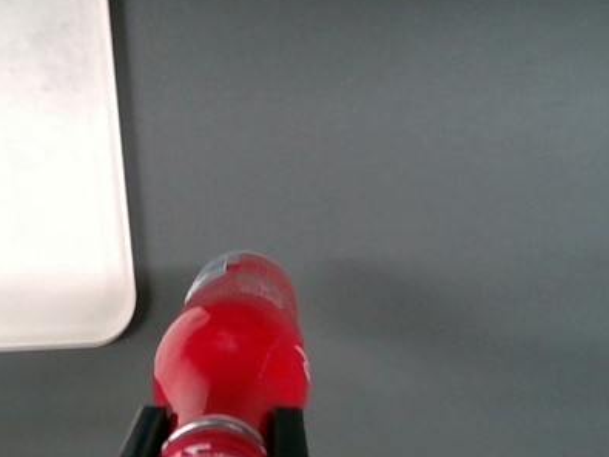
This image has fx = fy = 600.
Where along the depth axis is the coke bottle located at (224,375), counting from the camera?
(a) 27.0 cm (b) 15.6 cm
(b) 15.6 cm
Distance of pixel (51,22) from the lens?
(a) 121.9 cm (b) 21.6 cm (c) 38.4 cm (d) 68.5 cm
(c) 38.4 cm
Need to know the nearer one: pixel (540,179) or pixel (267,352).
(a) pixel (267,352) (b) pixel (540,179)
(a) pixel (267,352)
What's the depth to pixel (571,138)?
(a) 20.1 cm (b) 41.8 cm
(b) 41.8 cm
Compute the depth of pixel (508,295) in camera coordinates.
(a) 19.8 cm (b) 42.9 cm (c) 9.2 cm (d) 4.2 cm
(b) 42.9 cm
